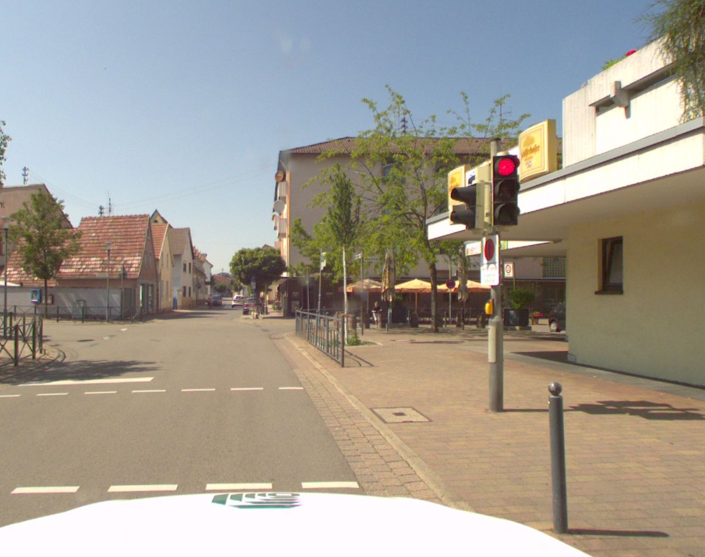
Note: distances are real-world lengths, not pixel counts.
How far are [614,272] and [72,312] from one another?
3056cm

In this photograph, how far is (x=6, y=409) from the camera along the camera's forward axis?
645cm

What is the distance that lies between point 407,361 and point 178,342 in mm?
9348

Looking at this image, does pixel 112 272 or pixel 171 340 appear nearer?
pixel 171 340

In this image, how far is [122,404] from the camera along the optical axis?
6828mm

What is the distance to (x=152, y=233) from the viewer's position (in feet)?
131

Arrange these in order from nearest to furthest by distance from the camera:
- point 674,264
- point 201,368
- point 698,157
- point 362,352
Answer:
point 698,157, point 674,264, point 201,368, point 362,352

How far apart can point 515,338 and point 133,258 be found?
2812cm

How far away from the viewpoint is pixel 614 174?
24.7 feet

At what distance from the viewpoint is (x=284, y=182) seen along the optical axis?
41410mm

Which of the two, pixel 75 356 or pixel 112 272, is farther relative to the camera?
pixel 112 272

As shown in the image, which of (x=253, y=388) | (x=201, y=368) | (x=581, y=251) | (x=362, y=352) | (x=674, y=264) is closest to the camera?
(x=253, y=388)

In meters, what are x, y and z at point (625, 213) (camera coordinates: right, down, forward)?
(4.47, -1.08, 10.39)

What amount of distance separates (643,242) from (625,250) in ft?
1.28

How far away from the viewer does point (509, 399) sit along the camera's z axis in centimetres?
750

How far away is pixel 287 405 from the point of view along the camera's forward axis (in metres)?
7.04

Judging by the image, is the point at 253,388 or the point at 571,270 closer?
the point at 253,388

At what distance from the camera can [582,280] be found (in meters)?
11.5

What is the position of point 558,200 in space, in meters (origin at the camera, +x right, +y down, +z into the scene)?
(2.85, -1.11, 8.65)

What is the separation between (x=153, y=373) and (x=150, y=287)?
104 ft

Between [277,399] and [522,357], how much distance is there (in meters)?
6.72

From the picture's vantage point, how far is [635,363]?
1019cm

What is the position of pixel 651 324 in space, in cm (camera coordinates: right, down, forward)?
(465, 75, 988)
